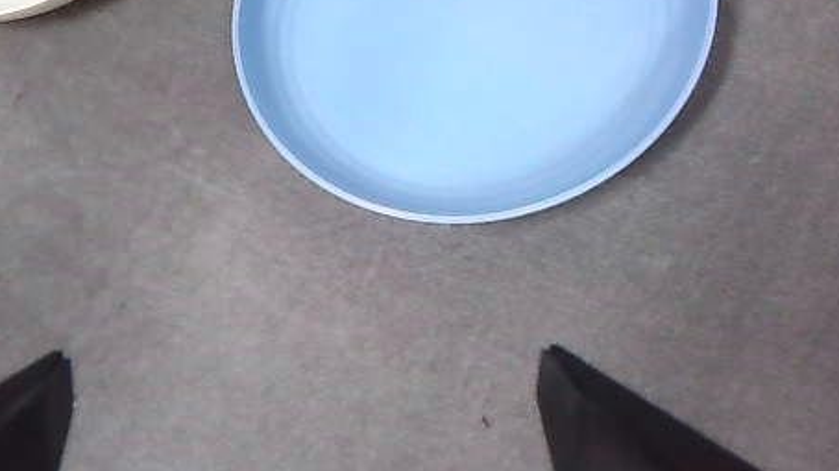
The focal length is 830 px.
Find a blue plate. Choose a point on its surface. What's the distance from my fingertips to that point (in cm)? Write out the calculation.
Where the fingertips would meet: at (311, 376), depth: about 12.3 cm
Blue plate: at (477, 4), depth: about 37.1 cm
Ahead = object depth - fingertip depth = 37.1 - 12.3 = 24.8 cm
Right of the fingertips: about 7.6 cm
Down from the fingertips: about -10.6 cm
Total distance = sqrt(ahead^2 + right^2 + down^2) = sqrt(24.8^2 + 7.6^2 + (-10.6)^2) = 28.0 cm
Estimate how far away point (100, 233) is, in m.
0.383
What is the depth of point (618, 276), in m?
0.323
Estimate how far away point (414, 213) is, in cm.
33.4
